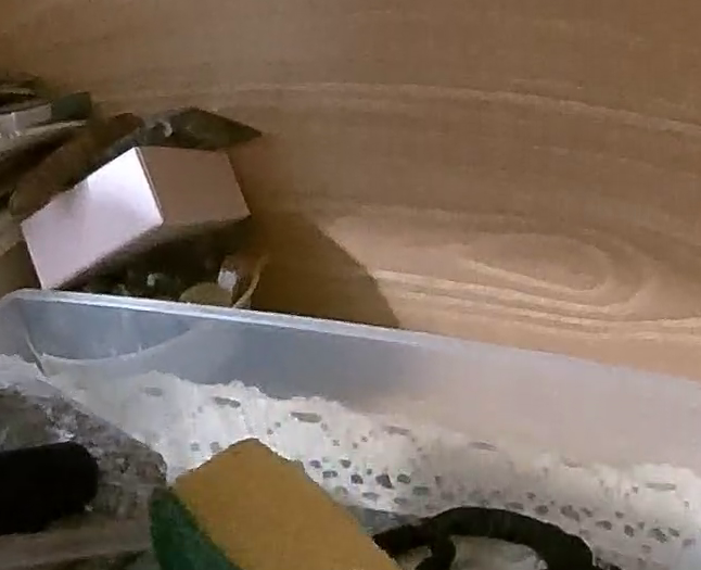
Going by depth from the camera, is pixel (x=11, y=564) the nearer one relative to pixel (x=65, y=388)? (yes/no) yes
Pixel (x=542, y=486): more than 500 mm from the lens or not? (yes/no) no
How far does pixel (x=499, y=111) lie from the point of view of this shot? Roughly is fine. around 258 mm
Compute the depth difference, pixel (x=666, y=530) minus pixel (x=596, y=365). Roughly is fine. around 28 mm
